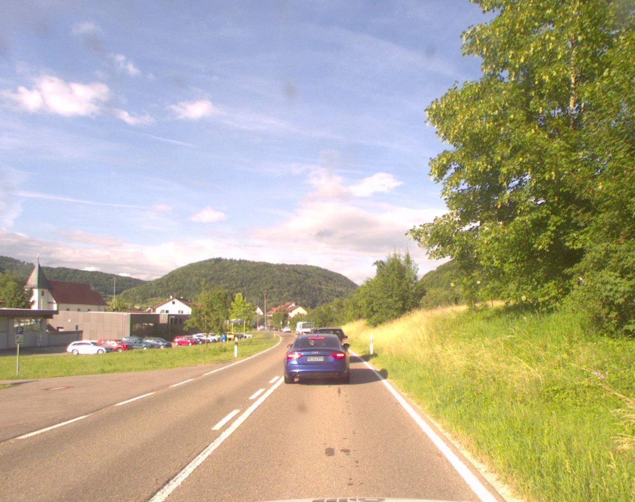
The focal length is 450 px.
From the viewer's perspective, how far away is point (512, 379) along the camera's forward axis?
315 inches

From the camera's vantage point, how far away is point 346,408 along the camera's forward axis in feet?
26.9

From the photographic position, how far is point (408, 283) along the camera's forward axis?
45851 millimetres

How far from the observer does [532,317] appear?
1362 cm

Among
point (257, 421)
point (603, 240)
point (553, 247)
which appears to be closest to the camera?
point (257, 421)

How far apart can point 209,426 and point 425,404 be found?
12.9ft

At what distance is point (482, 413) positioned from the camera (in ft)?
20.6

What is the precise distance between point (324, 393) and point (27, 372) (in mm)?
25081

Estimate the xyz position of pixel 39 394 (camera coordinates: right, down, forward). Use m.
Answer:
(-7.75, 4.00, 12.67)

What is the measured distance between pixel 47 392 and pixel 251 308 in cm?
6504

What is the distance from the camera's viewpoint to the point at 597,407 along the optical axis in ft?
22.4

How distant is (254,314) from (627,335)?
70.7m

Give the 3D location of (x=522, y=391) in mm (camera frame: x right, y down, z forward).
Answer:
(3825, 2551, 7934)

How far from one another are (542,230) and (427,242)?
530cm

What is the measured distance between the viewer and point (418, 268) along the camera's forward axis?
45956mm

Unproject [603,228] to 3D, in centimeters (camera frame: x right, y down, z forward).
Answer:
(612, -47, 955)

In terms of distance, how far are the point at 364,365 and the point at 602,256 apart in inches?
412

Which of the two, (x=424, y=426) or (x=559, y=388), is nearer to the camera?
(x=424, y=426)

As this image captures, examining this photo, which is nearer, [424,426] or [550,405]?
[424,426]

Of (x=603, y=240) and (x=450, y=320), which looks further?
(x=450, y=320)

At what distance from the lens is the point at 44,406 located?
9780mm

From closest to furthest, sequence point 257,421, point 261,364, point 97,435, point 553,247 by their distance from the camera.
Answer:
1. point 97,435
2. point 257,421
3. point 553,247
4. point 261,364

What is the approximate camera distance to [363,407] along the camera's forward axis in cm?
834
